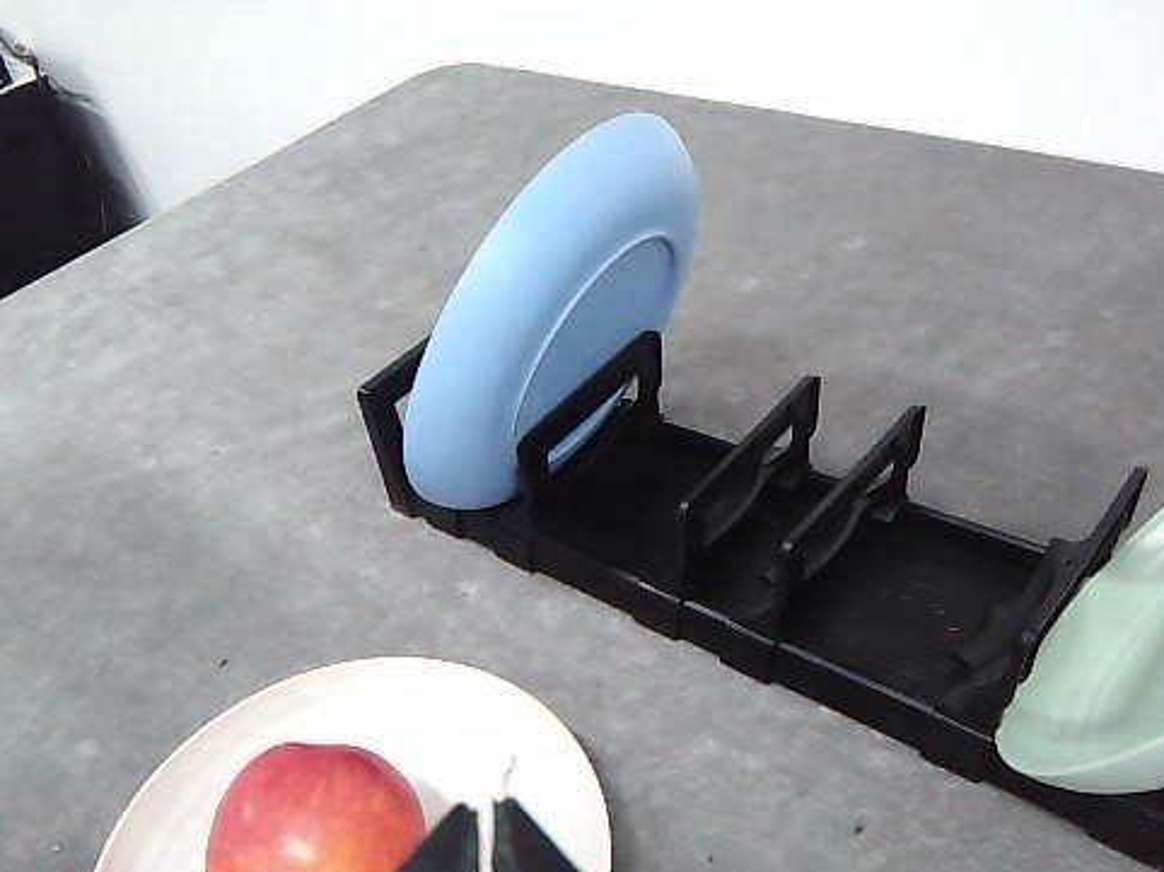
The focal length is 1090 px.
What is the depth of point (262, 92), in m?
1.35
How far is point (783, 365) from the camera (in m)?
0.62
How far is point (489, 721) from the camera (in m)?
0.46
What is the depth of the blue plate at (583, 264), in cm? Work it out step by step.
Physical size ≈ 18.1 cm
Edge pixels: (407, 469), (685, 153)
Size in pixels = √((685 − 407)² + (469 − 153)²) = 421 px
Depth = focal length × physical size / size in pixels = 1090 × 18.1 / 421 = 46.9 cm
